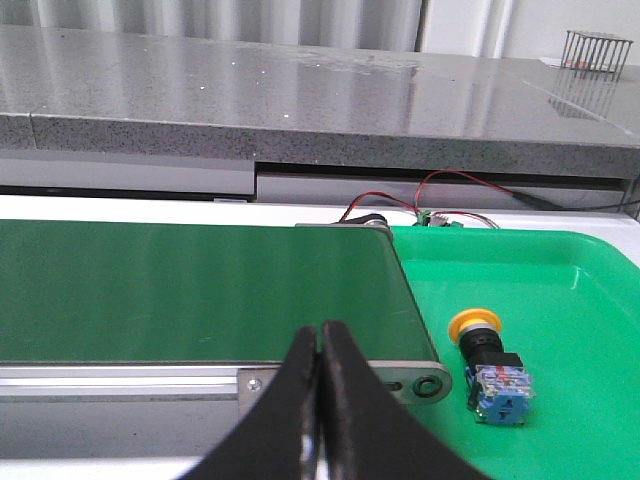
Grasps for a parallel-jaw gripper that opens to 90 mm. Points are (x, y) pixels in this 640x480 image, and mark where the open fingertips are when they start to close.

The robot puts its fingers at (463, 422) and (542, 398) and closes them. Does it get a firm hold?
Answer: Yes

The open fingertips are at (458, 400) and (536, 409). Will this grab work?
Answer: Yes

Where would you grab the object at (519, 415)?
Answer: [[434, 377], [533, 374]]

